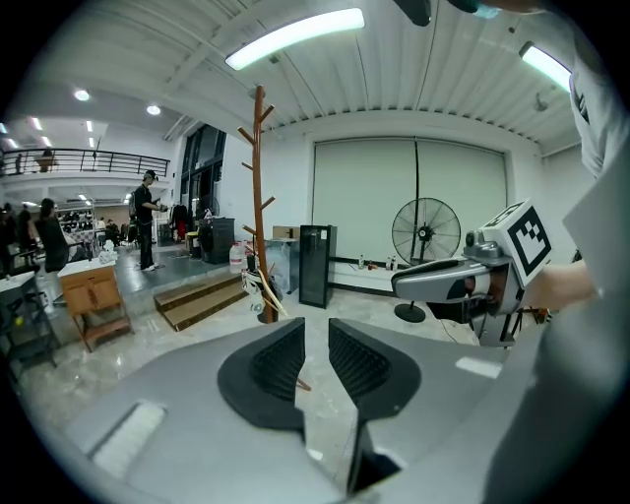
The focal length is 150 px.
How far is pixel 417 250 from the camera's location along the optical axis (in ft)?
5.10

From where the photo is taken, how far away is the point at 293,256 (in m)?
2.17

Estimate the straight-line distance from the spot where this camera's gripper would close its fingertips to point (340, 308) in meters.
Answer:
1.87

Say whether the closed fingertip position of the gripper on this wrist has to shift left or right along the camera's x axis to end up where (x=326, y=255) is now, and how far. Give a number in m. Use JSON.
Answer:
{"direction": "right", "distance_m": 0.092}

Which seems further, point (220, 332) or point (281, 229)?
point (281, 229)

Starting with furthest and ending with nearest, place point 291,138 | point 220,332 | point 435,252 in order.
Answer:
1. point 291,138
2. point 435,252
3. point 220,332

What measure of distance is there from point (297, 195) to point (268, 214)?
0.69 meters

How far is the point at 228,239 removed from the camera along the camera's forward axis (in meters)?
2.61

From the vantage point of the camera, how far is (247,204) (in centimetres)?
283.4

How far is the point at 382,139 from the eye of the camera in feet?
6.37

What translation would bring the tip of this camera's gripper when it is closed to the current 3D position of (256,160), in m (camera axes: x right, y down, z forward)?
(-0.259, -0.419, 0.422)

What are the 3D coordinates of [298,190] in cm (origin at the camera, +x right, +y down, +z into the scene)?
(-32.1, -101.5, 241.8)

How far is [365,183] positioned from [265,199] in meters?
1.82

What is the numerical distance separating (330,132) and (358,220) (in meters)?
1.51

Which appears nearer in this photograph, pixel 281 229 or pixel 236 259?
pixel 236 259

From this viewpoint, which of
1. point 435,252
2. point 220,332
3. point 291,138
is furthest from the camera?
point 291,138

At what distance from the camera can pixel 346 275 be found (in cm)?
233.7

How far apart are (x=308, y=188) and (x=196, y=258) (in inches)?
107.22

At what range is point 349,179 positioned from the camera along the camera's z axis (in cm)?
225.5

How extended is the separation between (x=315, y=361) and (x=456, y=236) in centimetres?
182.5

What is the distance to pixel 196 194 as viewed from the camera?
3854 mm

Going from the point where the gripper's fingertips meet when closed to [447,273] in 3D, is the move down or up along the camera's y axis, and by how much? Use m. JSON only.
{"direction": "up", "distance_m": 0.029}

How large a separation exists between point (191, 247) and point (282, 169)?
8.234 feet

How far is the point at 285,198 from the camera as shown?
2.52 m

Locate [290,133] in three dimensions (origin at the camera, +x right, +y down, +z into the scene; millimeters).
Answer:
(-474, -2070, 2218)

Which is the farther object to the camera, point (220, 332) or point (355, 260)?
point (355, 260)

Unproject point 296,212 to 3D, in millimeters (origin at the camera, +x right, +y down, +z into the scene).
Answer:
(-357, -651, 2489)
